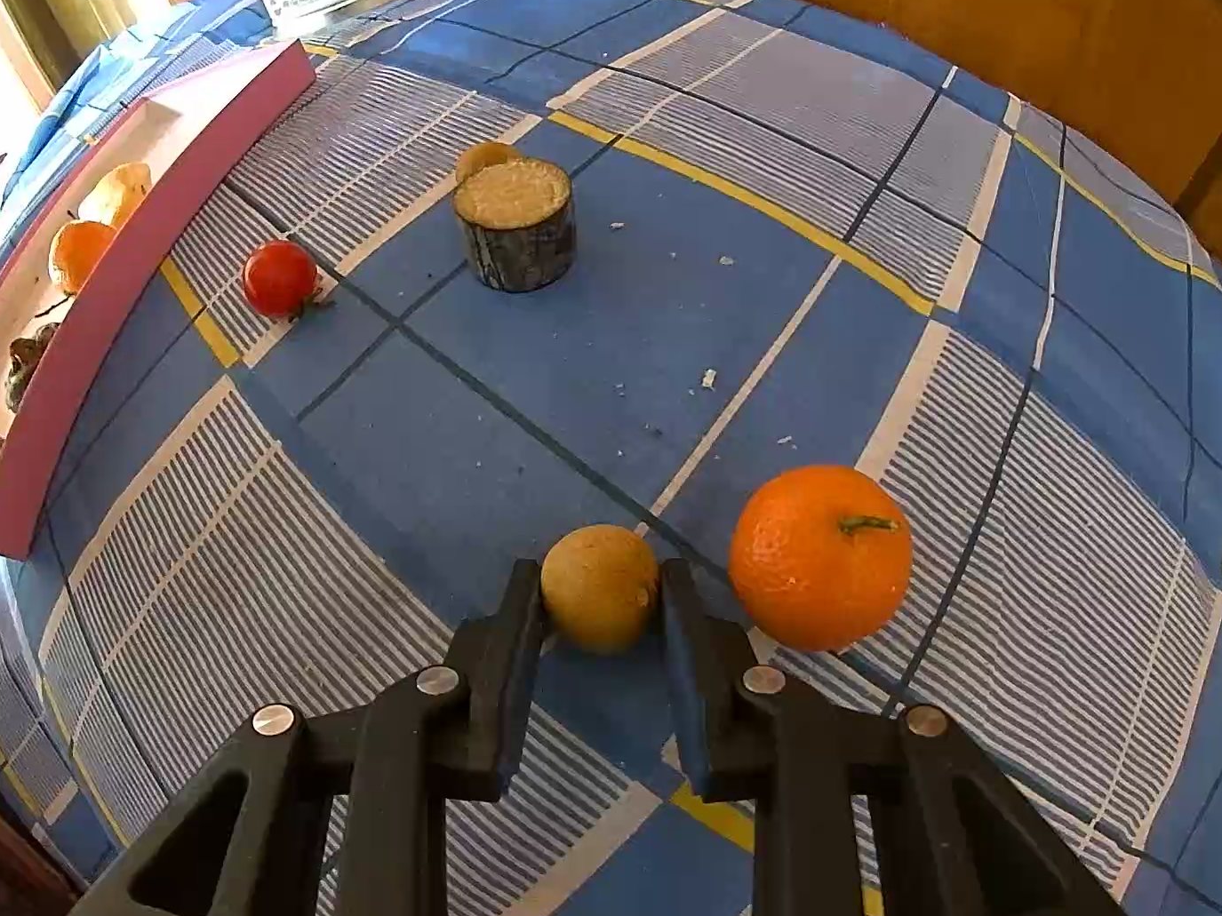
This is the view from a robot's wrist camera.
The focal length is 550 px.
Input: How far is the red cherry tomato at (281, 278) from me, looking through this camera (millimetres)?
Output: approx. 146 millimetres
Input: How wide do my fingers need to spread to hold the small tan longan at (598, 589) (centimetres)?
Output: approx. 2.3 centimetres
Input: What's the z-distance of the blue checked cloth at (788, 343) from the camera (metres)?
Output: approx. 0.145 metres
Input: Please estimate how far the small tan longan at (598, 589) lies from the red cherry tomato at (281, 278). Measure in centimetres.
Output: approx. 13.4 centimetres
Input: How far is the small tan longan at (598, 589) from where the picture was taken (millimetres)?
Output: approx. 100 millimetres
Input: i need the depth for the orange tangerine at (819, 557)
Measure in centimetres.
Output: approx. 9.2 centimetres
